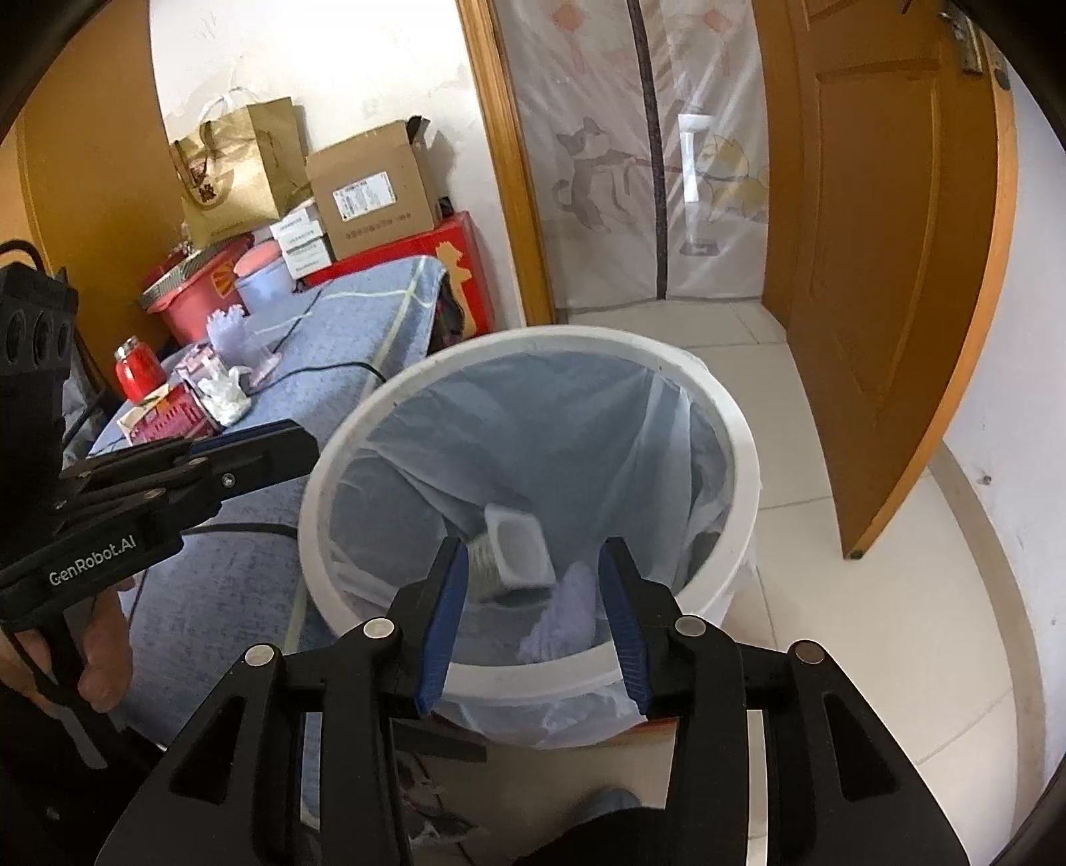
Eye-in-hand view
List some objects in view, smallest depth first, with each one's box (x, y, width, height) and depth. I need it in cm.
- white plastic container: [299, 326, 461, 421]; 12.2 cm
- white trash can: [299, 326, 461, 421]; 29.7 cm
- brown cardboard box: [306, 117, 135, 144]; 68.9 cm
- white small box: [282, 237, 51, 42]; 77.7 cm
- white plastic container: [237, 257, 59, 57]; 79.4 cm
- red box: [304, 212, 189, 127]; 79.8 cm

